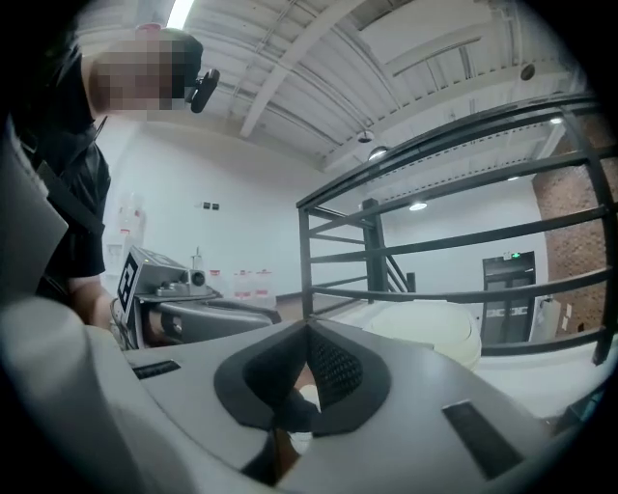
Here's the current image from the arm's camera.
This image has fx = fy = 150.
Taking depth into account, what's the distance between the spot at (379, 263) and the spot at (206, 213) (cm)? 249.1
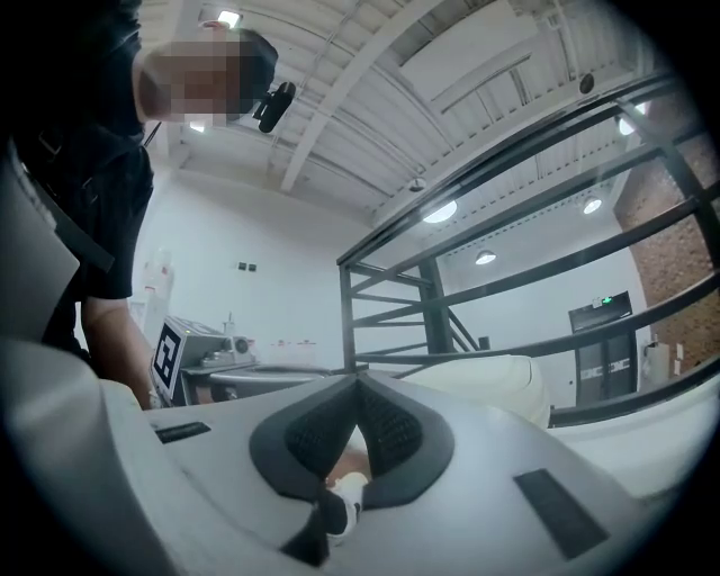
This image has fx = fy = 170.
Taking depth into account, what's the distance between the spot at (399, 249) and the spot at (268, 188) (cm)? 328.8
